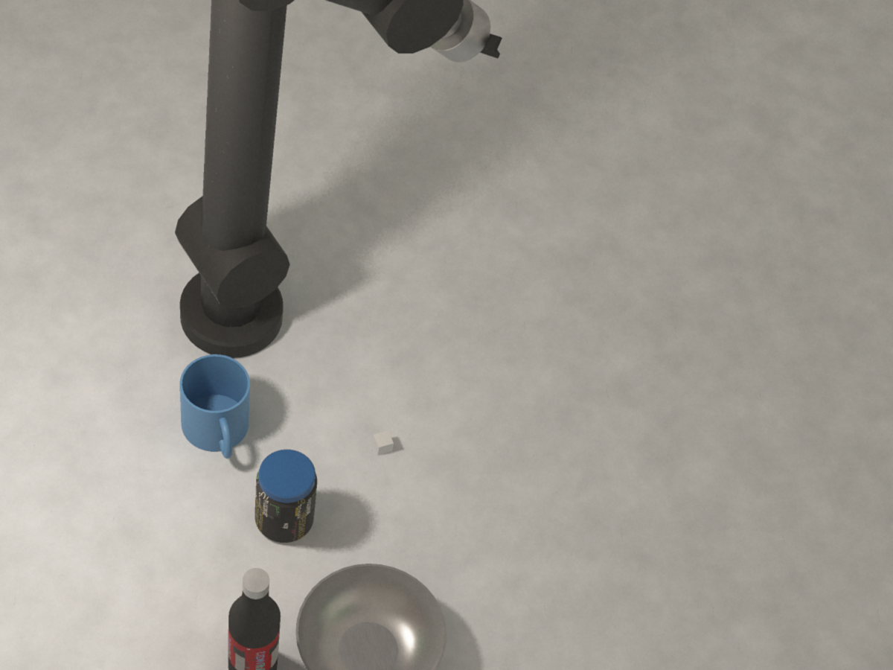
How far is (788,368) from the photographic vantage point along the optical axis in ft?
7.81

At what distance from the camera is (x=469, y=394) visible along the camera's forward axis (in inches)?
90.35

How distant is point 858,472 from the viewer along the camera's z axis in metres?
2.29

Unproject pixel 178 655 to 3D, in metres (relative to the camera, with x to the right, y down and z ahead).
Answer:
(-0.327, 0.391, 2.031)

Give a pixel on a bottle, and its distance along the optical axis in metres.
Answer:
[254, 625], 1.891 metres

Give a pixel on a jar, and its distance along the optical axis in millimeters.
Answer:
(285, 496), 2038 millimeters

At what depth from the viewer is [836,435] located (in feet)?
7.62

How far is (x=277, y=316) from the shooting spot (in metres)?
2.29

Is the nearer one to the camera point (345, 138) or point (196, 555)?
point (196, 555)

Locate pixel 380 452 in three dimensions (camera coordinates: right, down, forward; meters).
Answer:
(-0.088, 0.156, 2.219)

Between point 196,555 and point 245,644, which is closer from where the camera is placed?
point 245,644

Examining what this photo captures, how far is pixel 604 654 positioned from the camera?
2094 millimetres

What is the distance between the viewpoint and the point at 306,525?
2.12 metres

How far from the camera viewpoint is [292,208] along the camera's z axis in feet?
8.03

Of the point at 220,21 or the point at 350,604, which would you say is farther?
the point at 350,604

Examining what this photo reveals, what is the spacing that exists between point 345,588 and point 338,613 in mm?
33

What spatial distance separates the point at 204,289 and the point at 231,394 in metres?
0.15

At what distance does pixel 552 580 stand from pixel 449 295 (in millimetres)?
463

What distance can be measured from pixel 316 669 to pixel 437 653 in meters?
0.15
